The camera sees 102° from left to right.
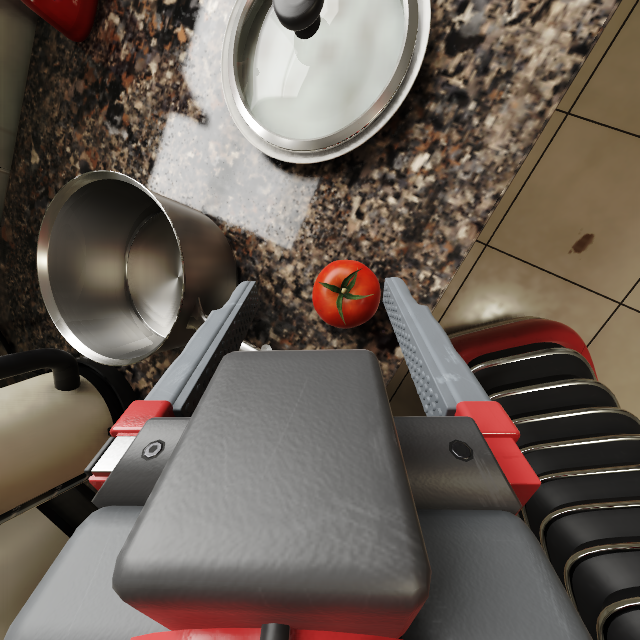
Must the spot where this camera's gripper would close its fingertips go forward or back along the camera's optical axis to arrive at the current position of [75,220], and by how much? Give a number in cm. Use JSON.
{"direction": "forward", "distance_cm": 10.1}

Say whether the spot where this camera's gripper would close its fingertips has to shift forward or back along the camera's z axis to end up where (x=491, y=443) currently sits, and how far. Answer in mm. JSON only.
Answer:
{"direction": "back", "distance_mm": 101}

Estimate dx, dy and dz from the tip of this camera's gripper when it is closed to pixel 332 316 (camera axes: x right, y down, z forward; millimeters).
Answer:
(11, 16, 64)

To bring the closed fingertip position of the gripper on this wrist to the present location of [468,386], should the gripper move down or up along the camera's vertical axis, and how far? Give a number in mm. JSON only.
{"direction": "down", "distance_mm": 40}

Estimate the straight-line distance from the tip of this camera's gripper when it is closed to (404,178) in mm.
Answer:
165

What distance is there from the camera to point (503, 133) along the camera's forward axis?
0.23m

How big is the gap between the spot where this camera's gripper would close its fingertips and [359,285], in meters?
0.07

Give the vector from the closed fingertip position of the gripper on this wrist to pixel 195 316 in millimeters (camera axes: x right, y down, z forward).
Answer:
(-115, 16, 69)

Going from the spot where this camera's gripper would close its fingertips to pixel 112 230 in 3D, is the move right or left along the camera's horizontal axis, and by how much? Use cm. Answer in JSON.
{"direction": "left", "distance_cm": 24.7}

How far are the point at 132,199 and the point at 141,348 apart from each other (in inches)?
6.46

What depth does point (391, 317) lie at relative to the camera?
14.6 centimetres

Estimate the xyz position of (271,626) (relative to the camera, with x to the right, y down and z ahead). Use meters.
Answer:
(-0.005, 0.032, 0.027)

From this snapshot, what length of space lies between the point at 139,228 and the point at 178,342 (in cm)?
17.6

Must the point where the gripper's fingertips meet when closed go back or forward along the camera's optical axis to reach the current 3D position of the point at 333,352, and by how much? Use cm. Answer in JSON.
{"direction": "back", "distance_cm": 11.8}

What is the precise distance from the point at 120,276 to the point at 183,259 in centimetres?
18.7

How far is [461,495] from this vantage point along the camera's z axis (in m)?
0.05

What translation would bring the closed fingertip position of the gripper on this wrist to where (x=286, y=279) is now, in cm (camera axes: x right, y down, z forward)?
(-3.8, -2.7, 12.4)

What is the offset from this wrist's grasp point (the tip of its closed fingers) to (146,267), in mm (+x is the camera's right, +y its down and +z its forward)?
(-225, -49, 166)

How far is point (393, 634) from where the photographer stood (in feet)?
0.10

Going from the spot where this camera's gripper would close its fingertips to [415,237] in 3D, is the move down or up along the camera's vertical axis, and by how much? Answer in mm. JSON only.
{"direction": "up", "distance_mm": 62}
